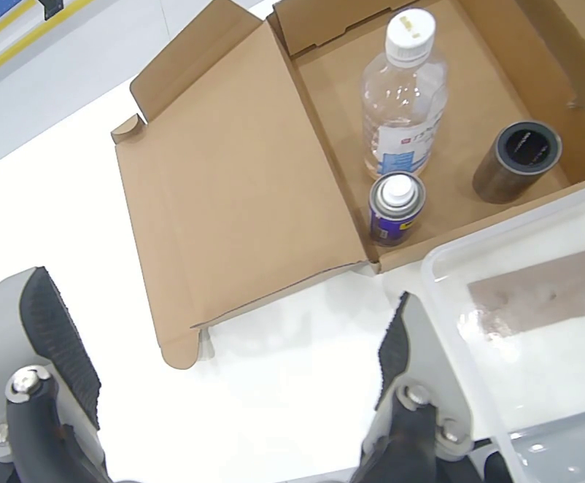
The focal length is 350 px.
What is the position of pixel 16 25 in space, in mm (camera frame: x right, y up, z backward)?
(-1664, 1340, -1966)

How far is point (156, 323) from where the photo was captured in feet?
1.373

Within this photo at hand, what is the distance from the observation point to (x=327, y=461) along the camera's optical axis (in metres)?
0.352

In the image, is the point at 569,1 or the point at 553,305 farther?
the point at 569,1

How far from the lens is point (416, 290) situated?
38.1 cm

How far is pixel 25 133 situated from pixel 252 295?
1976mm

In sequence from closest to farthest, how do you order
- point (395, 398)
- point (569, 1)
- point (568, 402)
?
point (395, 398)
point (568, 402)
point (569, 1)

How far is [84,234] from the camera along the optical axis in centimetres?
48.2

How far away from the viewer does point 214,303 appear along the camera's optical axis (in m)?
0.394

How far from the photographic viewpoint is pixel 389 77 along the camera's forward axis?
0.276m

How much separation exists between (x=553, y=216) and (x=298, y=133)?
0.866 feet

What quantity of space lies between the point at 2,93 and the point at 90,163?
200.7 cm

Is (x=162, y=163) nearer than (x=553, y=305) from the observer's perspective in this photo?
No

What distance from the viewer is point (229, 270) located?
393 mm

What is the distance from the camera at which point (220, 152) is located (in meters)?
0.425

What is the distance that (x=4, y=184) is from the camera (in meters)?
0.542

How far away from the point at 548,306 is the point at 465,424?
1.096ft

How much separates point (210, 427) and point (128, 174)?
362 millimetres

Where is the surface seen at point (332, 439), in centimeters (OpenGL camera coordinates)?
(4.4, -21.0, -35.7)

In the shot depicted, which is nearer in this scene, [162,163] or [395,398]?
[395,398]

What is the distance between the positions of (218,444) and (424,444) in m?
0.371

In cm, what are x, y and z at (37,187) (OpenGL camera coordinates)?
(-41.4, 9.3, -52.4)

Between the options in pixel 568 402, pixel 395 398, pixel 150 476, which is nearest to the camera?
pixel 395 398
